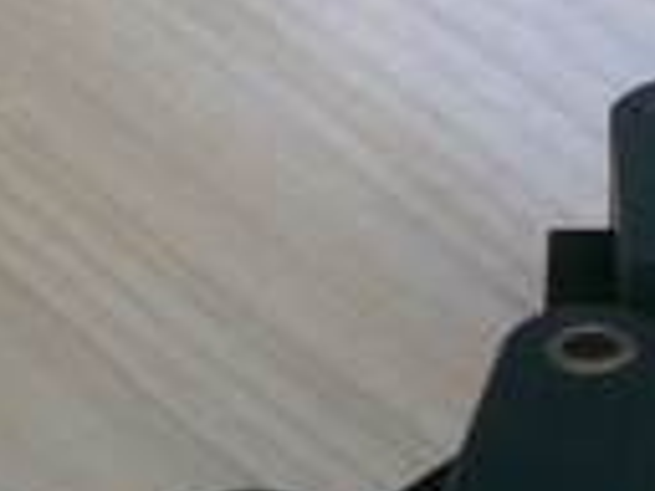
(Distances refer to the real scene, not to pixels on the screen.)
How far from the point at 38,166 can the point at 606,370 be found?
0.401 ft

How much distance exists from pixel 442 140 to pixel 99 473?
0.063 m

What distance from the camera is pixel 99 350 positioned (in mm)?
168

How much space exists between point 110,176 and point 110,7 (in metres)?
0.026

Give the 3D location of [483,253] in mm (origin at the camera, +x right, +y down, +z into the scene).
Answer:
(22, 1, 155)

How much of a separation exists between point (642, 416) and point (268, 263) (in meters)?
0.102

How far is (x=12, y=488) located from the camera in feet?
0.549

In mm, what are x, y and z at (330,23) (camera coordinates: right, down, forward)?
(1, -33, 168)

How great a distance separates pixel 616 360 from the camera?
71mm

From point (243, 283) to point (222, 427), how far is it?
0.063ft

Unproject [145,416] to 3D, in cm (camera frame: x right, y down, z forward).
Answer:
(-2.3, 2.2, 16.4)

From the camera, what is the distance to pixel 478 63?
16.1cm

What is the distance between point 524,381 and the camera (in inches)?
2.75

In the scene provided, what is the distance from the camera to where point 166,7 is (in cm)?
17.5

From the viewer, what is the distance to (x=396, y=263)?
0.159 metres

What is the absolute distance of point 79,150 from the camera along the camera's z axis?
0.175 m

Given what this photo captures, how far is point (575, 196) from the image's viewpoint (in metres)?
0.153
